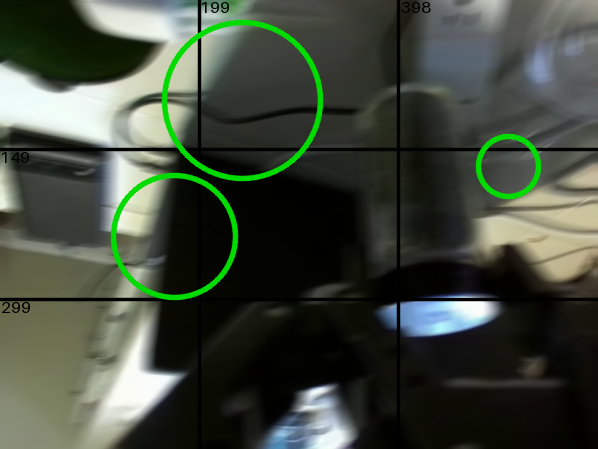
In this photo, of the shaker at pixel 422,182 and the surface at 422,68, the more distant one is the surface at 422,68.
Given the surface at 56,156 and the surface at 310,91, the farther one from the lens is the surface at 56,156.
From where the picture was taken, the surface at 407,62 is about 0.346 metres away.
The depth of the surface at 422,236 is 0.161 metres.
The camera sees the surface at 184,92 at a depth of 0.383 metres.
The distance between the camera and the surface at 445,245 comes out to 0.158 metres.
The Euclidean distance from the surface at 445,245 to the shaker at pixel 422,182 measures 0.026 metres.
